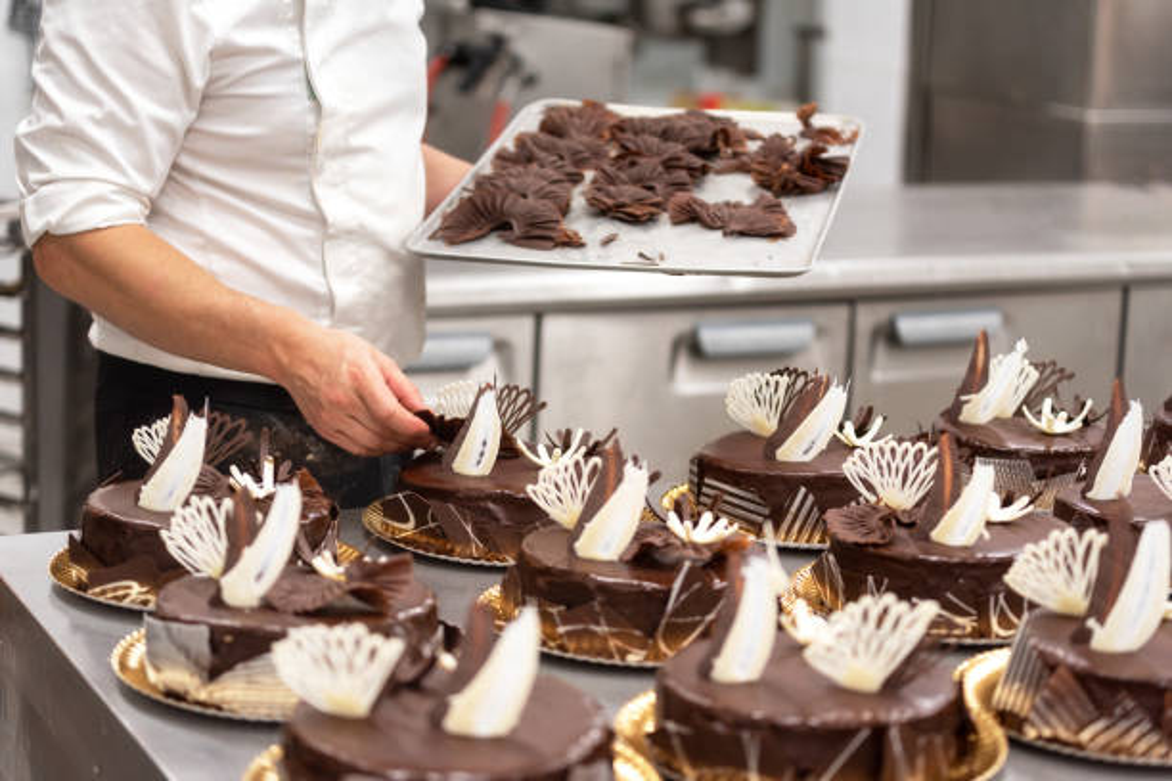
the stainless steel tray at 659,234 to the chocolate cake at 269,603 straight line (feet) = 2.9
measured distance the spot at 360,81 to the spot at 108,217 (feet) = 1.1
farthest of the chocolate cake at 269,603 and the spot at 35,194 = spot at 35,194
